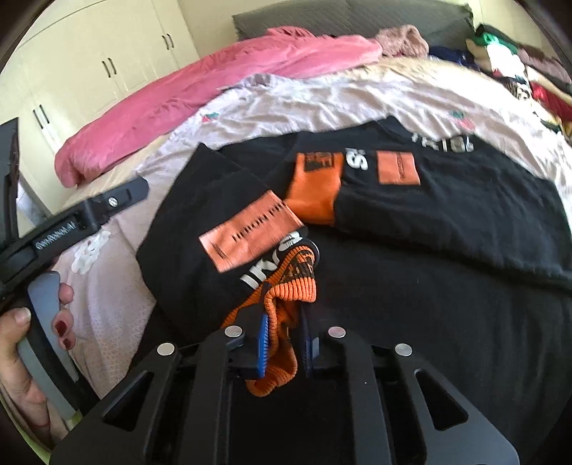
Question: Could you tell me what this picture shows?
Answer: A black garment with orange patterned patches is spread out on a bed with a floral sheet, while a gripper reaches toward it and a hand holds another device at the left.

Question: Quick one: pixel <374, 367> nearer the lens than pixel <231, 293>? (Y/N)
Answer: Y

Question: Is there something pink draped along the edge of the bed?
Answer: Yes, a pink cloth.

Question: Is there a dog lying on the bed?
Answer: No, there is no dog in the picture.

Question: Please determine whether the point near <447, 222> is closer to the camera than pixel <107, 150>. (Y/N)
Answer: Y

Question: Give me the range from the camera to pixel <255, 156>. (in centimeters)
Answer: 24.5cm

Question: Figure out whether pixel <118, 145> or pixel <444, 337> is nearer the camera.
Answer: Pixel <444, 337>

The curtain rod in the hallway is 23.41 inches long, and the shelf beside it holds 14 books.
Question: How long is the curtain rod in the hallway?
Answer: The curtain rod in the hallway is 23.41 inches long.

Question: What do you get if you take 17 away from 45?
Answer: 28

